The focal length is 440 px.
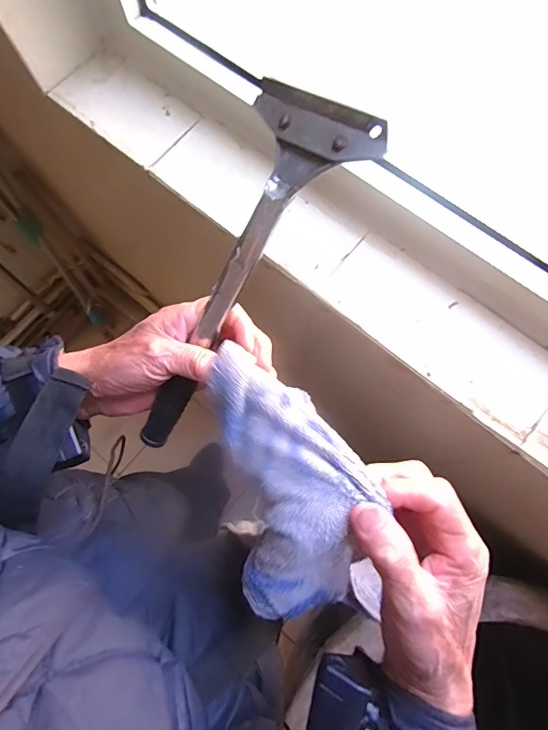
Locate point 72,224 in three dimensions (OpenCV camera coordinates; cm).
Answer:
(-58.4, -40.9, 126.4)

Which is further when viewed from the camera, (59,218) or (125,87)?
(59,218)

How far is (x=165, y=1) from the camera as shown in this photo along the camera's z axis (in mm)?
513

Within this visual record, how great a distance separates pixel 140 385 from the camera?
0.32 metres

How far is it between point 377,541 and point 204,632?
0.21 metres

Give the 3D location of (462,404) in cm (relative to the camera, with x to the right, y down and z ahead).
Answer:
(18.4, 3.9, 42.5)

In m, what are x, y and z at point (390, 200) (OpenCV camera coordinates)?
(0.123, -0.174, 0.459)

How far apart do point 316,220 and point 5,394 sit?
0.34 m

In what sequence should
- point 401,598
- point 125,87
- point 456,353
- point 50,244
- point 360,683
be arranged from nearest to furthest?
point 401,598 < point 360,683 < point 456,353 < point 125,87 < point 50,244

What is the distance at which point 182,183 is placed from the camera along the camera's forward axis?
49.7 cm

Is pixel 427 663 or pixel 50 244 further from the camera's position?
pixel 50 244

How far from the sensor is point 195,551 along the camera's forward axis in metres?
0.42

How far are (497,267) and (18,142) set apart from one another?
3.498 ft

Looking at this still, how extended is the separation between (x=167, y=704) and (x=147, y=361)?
199 millimetres

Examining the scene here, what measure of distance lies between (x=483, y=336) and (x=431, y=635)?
297mm

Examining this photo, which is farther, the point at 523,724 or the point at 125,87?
the point at 523,724

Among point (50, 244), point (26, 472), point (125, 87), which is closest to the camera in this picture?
point (26, 472)

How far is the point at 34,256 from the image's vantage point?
1.26 metres

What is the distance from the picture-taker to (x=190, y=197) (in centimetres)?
49.2

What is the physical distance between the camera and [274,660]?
0.41 meters

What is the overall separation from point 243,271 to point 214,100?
31.9 centimetres

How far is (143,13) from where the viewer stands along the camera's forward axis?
498 mm

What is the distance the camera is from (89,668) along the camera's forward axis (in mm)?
211
